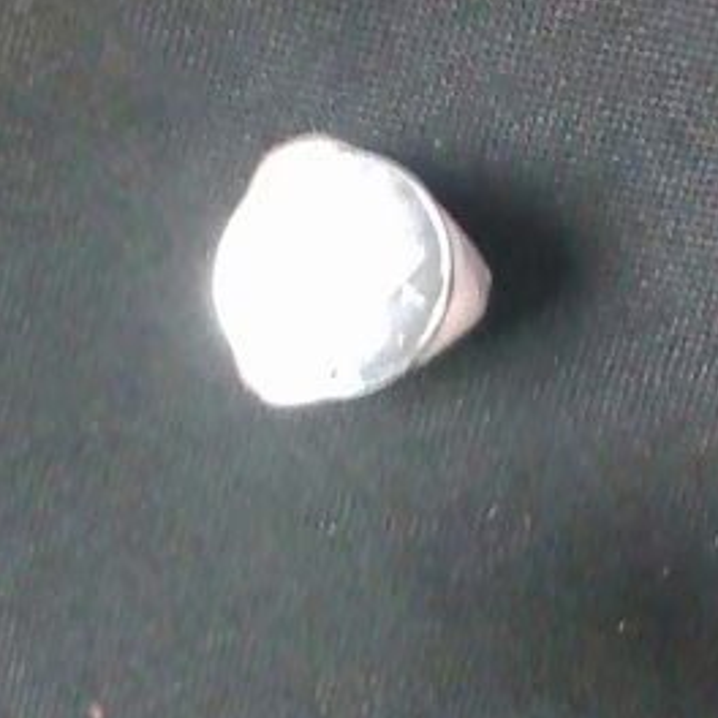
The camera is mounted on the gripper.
[request] Would you mind estimating how wide the bottle is?
[reply] 0.037m
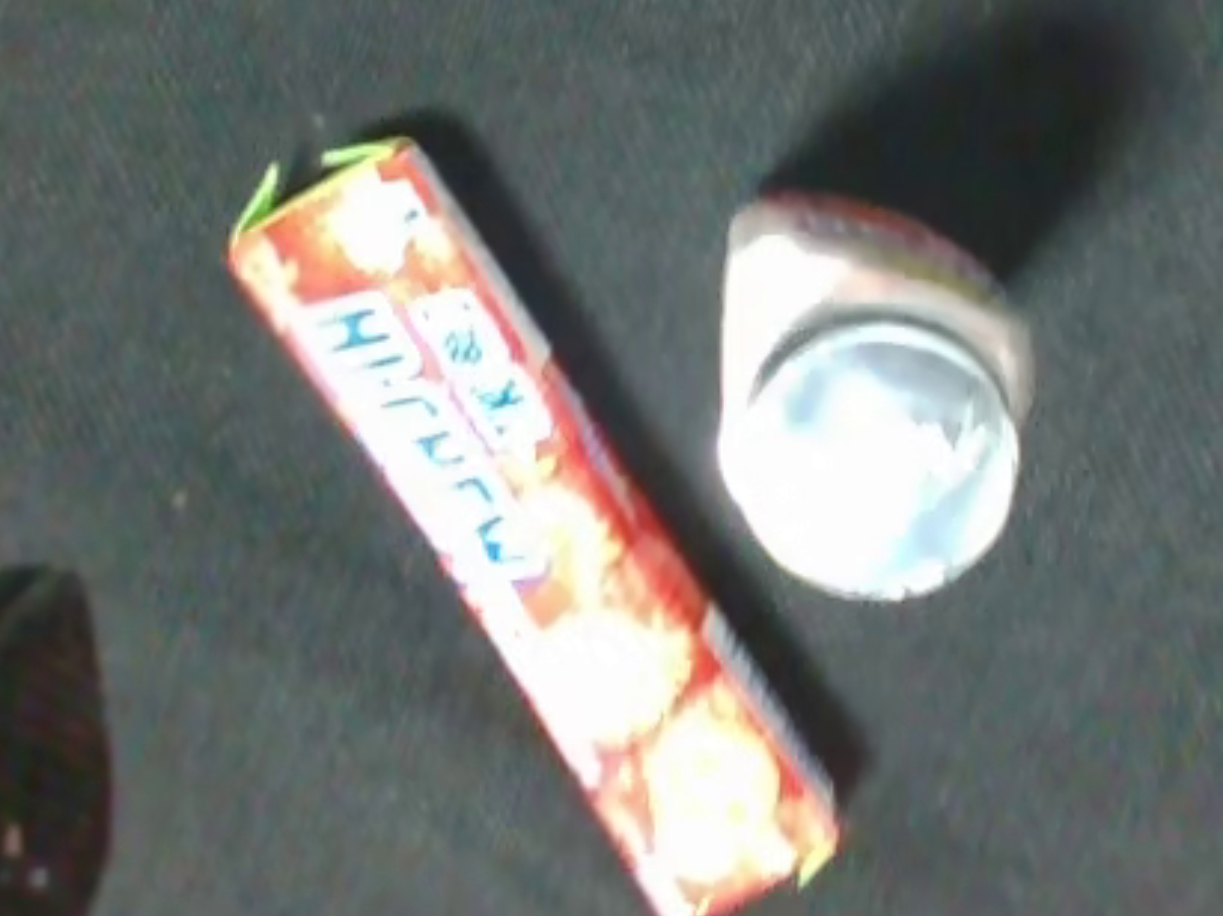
[request] Would you mind estimating how wide the red Hi-Chew roll is?
[reply] 0.029m
